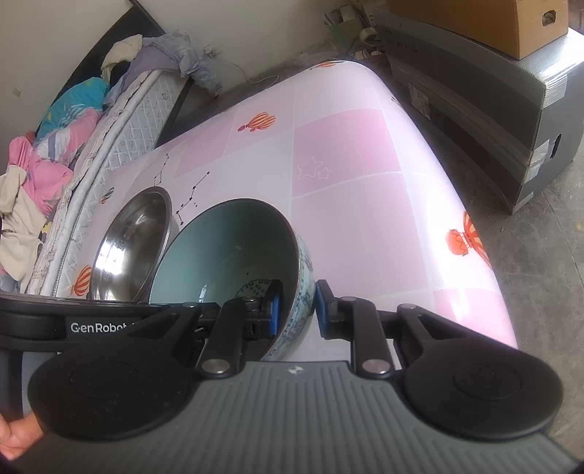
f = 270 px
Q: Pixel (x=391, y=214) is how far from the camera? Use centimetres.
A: 19.2
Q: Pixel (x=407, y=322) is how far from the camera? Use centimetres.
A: 7.6
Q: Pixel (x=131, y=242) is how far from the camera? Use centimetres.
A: 31.5
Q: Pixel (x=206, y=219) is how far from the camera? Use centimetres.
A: 17.0
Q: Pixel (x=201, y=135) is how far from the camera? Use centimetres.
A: 41.0
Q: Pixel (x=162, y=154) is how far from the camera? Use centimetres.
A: 45.8
